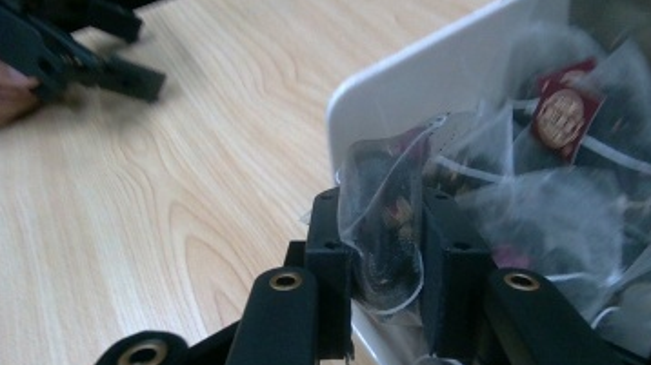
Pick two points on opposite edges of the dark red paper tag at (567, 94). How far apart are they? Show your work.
True size ≈ 2.9 cm
Edge pixels: (544, 144), (584, 62)
Apparent size = sqrt((584 - 544)^2 + (144 - 62)^2) = 91 px
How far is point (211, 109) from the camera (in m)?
0.281
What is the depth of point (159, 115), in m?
0.282
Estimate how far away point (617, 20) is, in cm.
12.7
